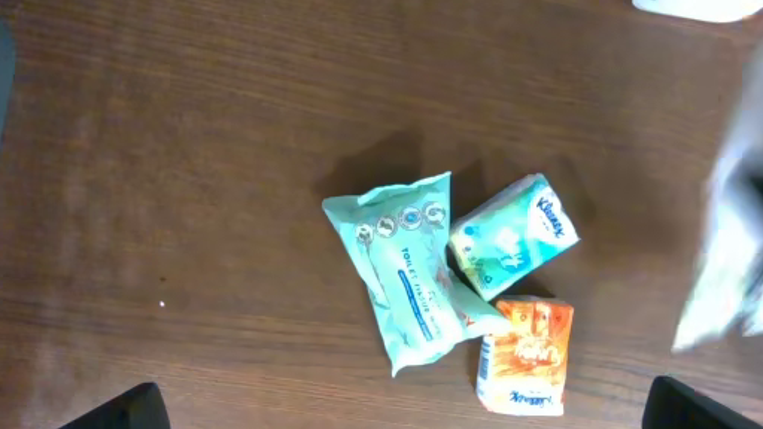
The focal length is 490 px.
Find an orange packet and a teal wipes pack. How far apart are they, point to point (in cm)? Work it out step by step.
Orange packet: at (522, 370), depth ~ 31.2 cm
Teal wipes pack: at (389, 221), depth ~ 29.3 cm
Difference across the image ~ 12.8 cm
Depth difference = 31.2 - 29.3 = 1.9 cm
Distance = sqrt(difference across the image**2 + depth difference**2) = sqrt(12.8**2 + 1.9**2) = 12.9 cm
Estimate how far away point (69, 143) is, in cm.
30.1
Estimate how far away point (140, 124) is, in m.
0.305
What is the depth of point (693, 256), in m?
0.352
